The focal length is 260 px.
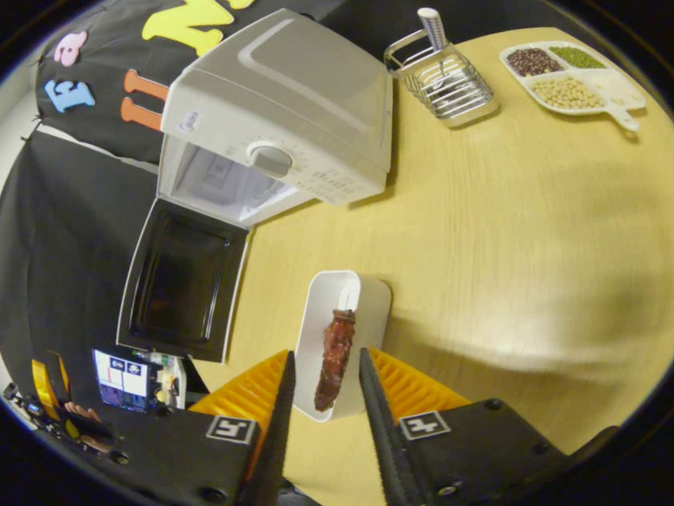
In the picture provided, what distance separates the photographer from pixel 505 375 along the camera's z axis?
0.391 ft

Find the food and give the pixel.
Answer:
[337, 349]

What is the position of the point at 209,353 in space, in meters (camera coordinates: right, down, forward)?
(-0.255, 0.234, 0.433)

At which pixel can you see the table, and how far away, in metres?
(522,221), 0.150 metres

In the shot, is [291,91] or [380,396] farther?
[291,91]

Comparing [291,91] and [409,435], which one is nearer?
[409,435]

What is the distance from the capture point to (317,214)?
363 millimetres

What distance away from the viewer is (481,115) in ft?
0.618

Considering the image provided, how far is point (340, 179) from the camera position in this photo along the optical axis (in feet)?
0.754

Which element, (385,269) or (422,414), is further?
(385,269)

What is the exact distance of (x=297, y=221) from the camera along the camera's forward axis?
15.79 inches

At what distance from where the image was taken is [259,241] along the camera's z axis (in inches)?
19.81

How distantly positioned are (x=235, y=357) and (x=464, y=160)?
1.642 ft

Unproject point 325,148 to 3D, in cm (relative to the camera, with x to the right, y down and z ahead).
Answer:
(-0.9, -9.8, 19.6)

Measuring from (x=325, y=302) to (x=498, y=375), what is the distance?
0.543 ft

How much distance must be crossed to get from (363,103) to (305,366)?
1.039ft

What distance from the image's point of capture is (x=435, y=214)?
21.5 centimetres

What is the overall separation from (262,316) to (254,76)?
372 millimetres

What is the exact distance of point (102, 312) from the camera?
0.869 metres
